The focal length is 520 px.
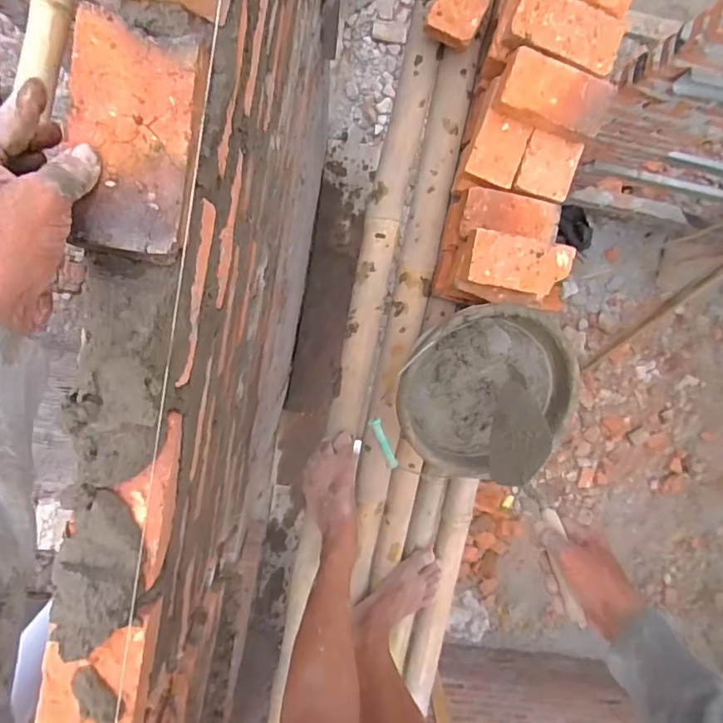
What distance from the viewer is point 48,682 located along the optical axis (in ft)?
1.460

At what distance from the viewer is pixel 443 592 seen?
3.600 feet

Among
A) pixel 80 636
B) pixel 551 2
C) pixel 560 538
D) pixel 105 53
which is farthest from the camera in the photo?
pixel 551 2

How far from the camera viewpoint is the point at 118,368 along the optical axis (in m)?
0.382

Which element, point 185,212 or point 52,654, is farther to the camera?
point 52,654

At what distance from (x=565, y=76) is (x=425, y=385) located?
1.669 feet

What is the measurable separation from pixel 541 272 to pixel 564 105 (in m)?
0.250

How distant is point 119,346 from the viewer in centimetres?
37.4

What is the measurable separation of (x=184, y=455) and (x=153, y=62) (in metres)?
0.323

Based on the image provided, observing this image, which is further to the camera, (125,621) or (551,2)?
(551,2)

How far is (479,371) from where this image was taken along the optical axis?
2.898ft

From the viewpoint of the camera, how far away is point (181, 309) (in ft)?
1.326

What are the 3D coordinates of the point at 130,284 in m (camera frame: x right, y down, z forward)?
(-0.167, -0.056, 0.374)

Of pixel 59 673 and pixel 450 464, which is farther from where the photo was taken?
pixel 450 464

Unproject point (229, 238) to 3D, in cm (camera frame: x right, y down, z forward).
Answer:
(-13.1, -12.2, 51.7)

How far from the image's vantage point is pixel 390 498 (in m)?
1.052

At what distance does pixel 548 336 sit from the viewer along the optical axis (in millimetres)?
855

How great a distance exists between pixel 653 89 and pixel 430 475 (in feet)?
4.876

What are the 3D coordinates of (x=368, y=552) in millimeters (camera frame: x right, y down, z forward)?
(14, 383, 1041)

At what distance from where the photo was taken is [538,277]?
81.3cm

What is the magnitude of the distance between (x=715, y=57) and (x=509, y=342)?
1.247 m

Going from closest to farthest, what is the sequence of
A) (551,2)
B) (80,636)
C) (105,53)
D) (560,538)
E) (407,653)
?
(105,53) < (80,636) < (560,538) < (551,2) < (407,653)

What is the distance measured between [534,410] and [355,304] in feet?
1.393
